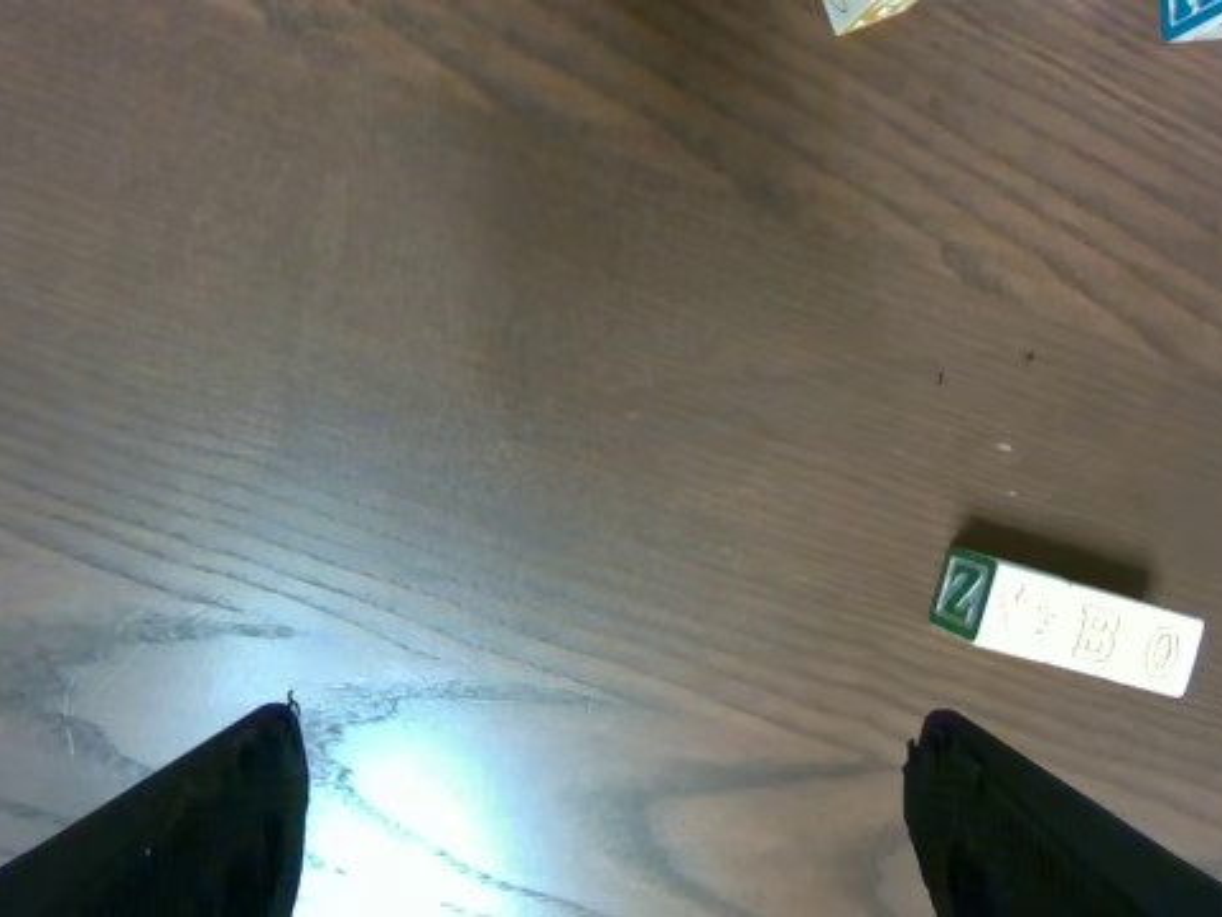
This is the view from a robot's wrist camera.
**Estimate the whitish block seen at column 1029, row 615's real width, not how big it looks in the image. Roughly is fine. Use a full sentence.**
Width-wise, the whitish block seen at column 1029, row 615 comes in at 3 centimeters.

**Compute the real length of the whitish block seen at column 1029, row 615. Roughly is fine. Use a full sentence.**
Lengthwise, the whitish block seen at column 1029, row 615 comes in at around 9 centimeters.

**What's the distance to the whitish block seen at column 1029, row 615 from the camera position? Roughly is fine. Use a full sentence.**
In this image, the depth of the whitish block seen at column 1029, row 615 is roughly 28 centimeters.

